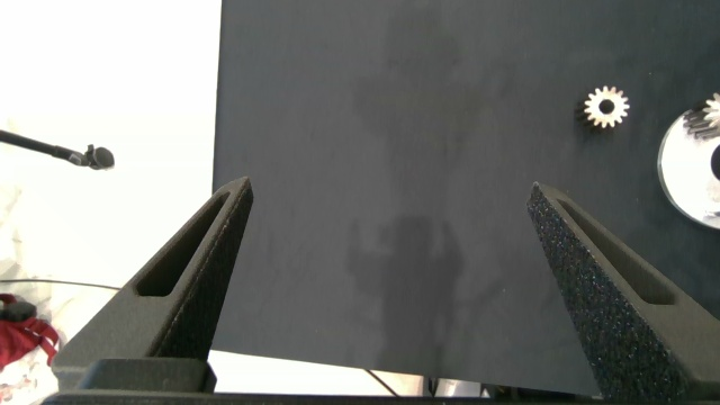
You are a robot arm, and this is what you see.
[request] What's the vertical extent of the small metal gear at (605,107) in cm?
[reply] 2.6 cm
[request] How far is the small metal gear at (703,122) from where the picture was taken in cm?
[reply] 35.9 cm
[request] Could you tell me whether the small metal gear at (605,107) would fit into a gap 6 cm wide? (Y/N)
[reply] Y
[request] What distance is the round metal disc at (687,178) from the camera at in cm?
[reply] 37.5 cm
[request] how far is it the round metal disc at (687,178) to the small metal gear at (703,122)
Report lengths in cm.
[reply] 5.7 cm
